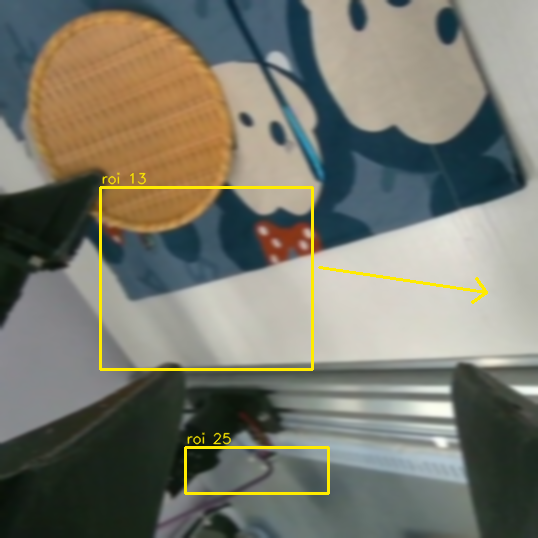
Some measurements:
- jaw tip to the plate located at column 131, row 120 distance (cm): 38.8
